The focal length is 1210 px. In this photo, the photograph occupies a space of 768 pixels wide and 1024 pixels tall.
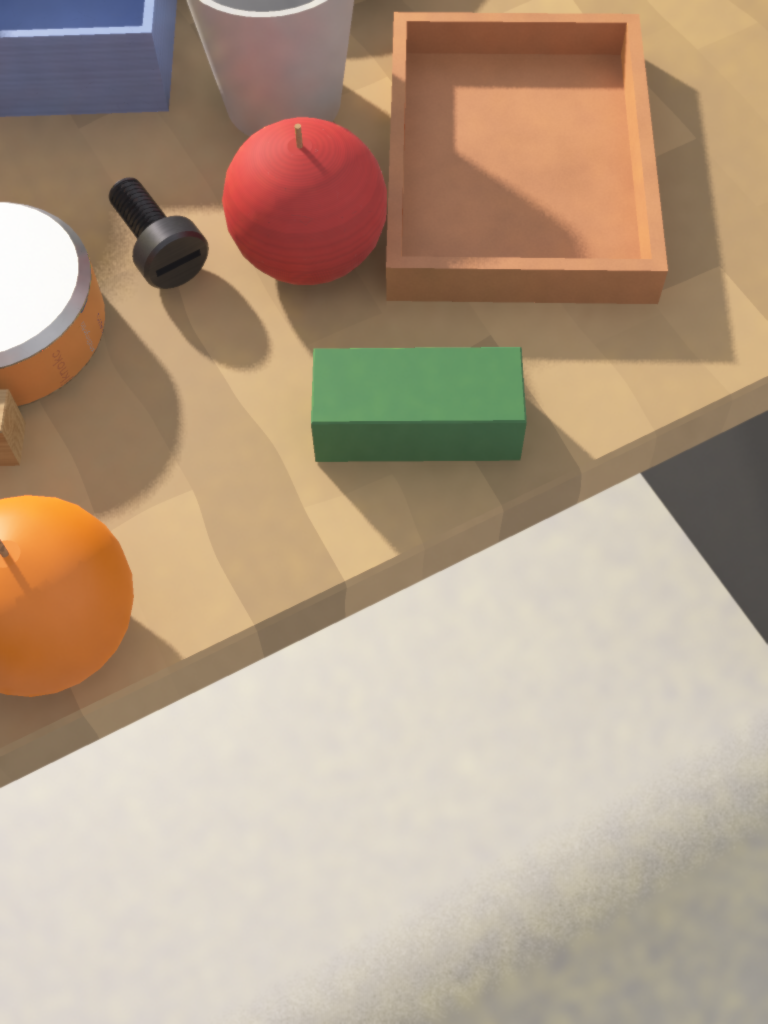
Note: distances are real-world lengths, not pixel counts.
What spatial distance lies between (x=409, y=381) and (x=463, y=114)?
0.559ft

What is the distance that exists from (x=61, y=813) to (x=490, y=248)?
850mm

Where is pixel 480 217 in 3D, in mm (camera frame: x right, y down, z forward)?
(42, -128, 526)

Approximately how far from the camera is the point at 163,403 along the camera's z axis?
485mm

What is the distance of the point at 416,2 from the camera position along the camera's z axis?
59.7cm

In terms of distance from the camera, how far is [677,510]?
4.270ft

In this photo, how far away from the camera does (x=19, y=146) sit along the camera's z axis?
0.55 meters

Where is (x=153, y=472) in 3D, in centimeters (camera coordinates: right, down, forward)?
(-9.0, -1.5, 46.9)

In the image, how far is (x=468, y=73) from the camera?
1.865ft

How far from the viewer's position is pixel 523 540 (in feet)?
4.29

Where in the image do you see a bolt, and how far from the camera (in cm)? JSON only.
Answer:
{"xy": [159, 237], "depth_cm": 48.8}

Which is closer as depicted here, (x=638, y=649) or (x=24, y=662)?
(x=24, y=662)

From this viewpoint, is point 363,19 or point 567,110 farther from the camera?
point 363,19

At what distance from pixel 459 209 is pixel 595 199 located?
60mm

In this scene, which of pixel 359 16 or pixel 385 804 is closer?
pixel 359 16

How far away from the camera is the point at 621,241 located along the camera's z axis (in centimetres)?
51.8

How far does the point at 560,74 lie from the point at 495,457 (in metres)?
0.21

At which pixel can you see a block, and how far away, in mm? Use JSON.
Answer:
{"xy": [418, 404], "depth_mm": 449}

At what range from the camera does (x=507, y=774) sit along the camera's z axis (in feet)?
3.89
